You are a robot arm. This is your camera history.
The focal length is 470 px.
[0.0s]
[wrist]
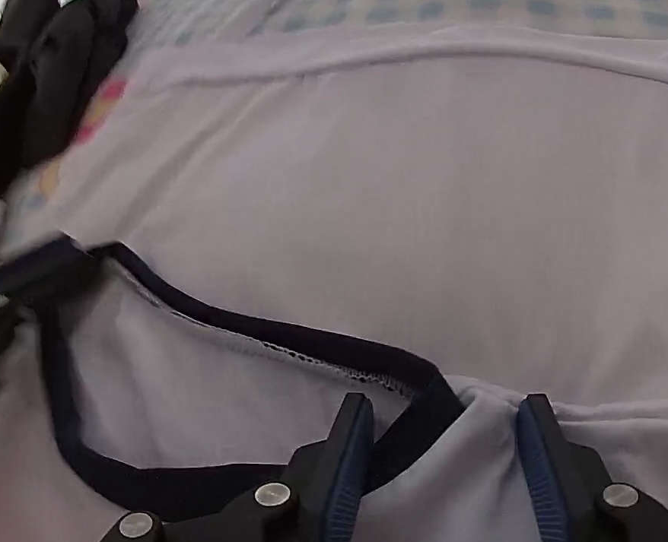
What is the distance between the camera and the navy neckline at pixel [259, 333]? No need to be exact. 142 mm
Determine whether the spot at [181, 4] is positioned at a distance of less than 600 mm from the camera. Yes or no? yes
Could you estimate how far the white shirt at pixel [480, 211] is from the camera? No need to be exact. 142 mm
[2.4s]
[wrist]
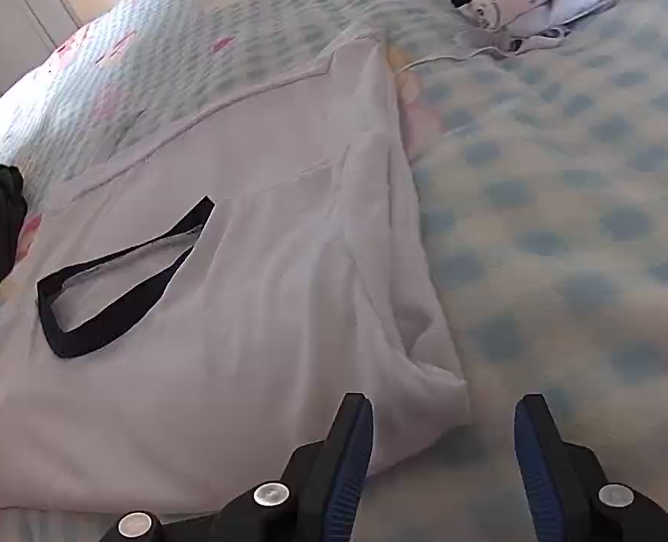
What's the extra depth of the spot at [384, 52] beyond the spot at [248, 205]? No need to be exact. 54 mm
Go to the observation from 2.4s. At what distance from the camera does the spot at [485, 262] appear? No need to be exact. 154 mm
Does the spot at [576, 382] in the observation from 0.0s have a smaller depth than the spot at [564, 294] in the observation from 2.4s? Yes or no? yes
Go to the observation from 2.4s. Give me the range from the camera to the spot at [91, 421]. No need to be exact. 198 mm
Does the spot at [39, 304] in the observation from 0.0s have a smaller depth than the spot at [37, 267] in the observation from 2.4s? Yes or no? yes
